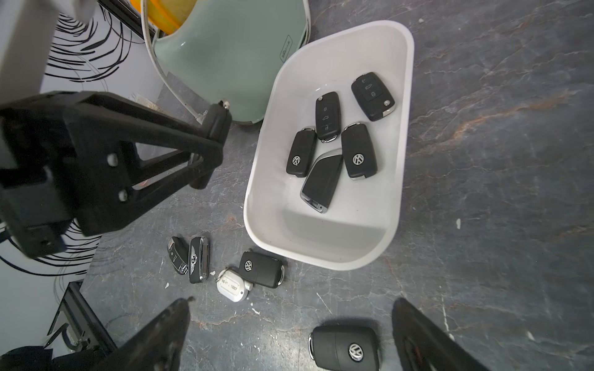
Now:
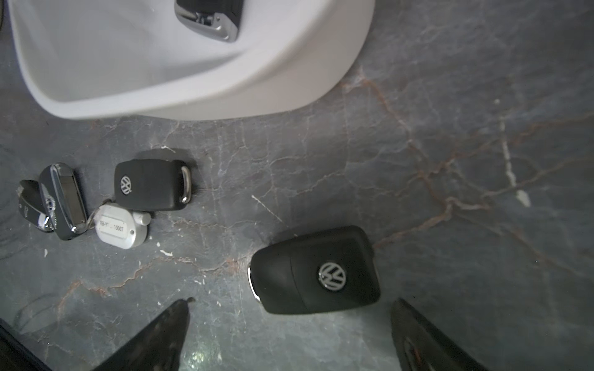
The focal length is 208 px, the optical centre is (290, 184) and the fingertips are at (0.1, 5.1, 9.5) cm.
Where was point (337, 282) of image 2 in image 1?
[358, 356]
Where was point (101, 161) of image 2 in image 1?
[228, 242]
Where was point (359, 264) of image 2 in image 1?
[371, 349]
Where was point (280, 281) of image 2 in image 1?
[328, 348]
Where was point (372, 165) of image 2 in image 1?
[382, 298]
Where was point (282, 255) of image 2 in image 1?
[331, 333]
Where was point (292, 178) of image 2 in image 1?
[341, 291]
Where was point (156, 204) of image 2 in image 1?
[263, 282]
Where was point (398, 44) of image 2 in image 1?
[399, 245]
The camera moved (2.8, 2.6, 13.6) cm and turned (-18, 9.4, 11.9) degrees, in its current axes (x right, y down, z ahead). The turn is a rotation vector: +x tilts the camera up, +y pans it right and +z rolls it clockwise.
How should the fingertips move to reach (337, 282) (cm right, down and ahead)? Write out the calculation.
Same point in image 1: (358, 356)
Lens distortion: small, but non-square pixels can throw off triangulation
Depth by eye: about 9.2 cm
Right of the camera: about 2.1 cm
Down from the camera: about 4.1 cm
Offset = (right, down, depth) - fingertips = (2.1, 4.1, 9.2) - (0.1, 5.1, 9.5) = (2.0, -1.0, -0.3) cm
Between the fingers? maybe
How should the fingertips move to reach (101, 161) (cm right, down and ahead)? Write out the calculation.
Same point in image 1: (228, 242)
Lens distortion: small
Without the rotation = (228, 242) rotated by (18, -9.4, -11.9) degrees = (200, 192)
Parallax in x = 200 - 101 = 99 px
Pixels from centre = 200 - 290 = -90 px
Depth = (focal length * move right - pixels from centre * move ahead) / parallax = (208 * 2.8 - (-90) * 13.6) / 99 = (582.4 - (-1224)) / 99 = 1806.4 / 99 = 18.2 cm
Right of the camera = (x - centre x) * depth / focal length = (101 - 290) * 18.2 / 208 = -16.5 cm
Down from the camera = (y - centre y) * depth / focal length = (161 - 184) * 18.2 / 208 = -2.0 cm
Offset = (right, down, depth) - fingertips = (-16.5, -2.0, 18.2) - (0.1, 5.1, 9.5) = (-16.6, -7.1, 8.7) cm
Between the fingers? no
